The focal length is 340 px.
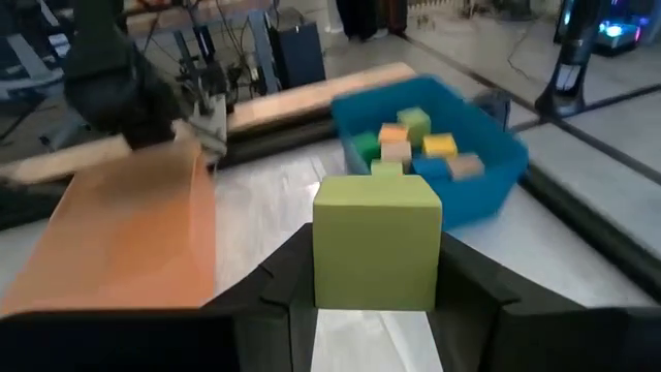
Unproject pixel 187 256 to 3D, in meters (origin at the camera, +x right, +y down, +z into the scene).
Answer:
(-0.098, 0.050, 0.231)

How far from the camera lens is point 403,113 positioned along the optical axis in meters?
0.39

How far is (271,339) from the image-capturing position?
0.05 metres

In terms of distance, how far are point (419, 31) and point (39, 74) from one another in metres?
2.99

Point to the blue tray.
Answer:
(491, 169)

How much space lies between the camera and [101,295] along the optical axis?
218 mm

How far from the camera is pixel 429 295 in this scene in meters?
0.09

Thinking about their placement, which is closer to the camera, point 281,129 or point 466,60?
point 281,129

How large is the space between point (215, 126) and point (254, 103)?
0.362 ft

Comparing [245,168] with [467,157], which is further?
[245,168]

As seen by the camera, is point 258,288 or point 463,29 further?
point 463,29

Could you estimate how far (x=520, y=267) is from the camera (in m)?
0.26

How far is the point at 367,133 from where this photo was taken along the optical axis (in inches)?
14.75

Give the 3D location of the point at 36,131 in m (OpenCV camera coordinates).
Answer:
(-2.184, -0.398, 2.484)

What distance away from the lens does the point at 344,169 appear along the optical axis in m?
0.39

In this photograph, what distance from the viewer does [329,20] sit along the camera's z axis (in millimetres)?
3434

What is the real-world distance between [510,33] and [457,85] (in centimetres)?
102.9

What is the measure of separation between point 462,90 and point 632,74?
96.4 cm

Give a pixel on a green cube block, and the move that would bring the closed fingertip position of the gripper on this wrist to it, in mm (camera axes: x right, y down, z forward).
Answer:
(377, 243), offset (2, -4, -25)
